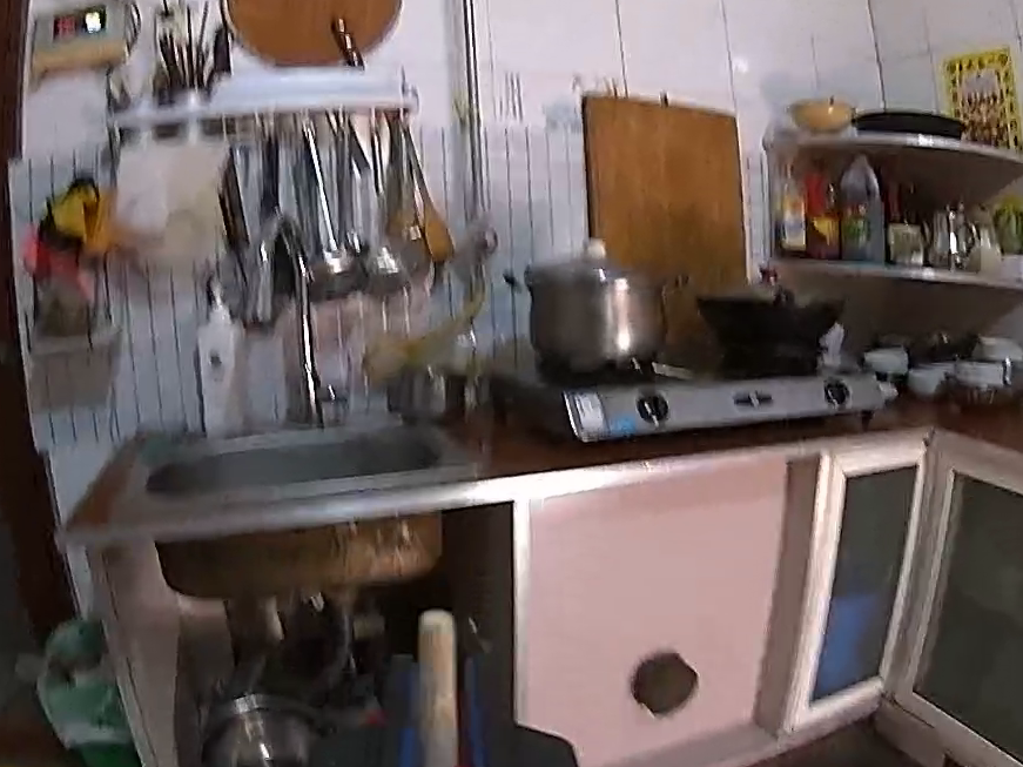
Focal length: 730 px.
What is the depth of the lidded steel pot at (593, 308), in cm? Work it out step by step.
Real size ~ 23.0 cm
Opposite edges: (528, 315), (660, 300)
Size in the image = sqrt((660 - 528)**2 + (315 - 300)**2) = 133 px
Depth = focal length * real size / size in the image = 730 * 23.0 / 133 = 126.2 cm
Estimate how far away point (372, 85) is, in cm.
127.7
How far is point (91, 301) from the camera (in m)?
1.152
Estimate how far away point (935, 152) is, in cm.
130.8
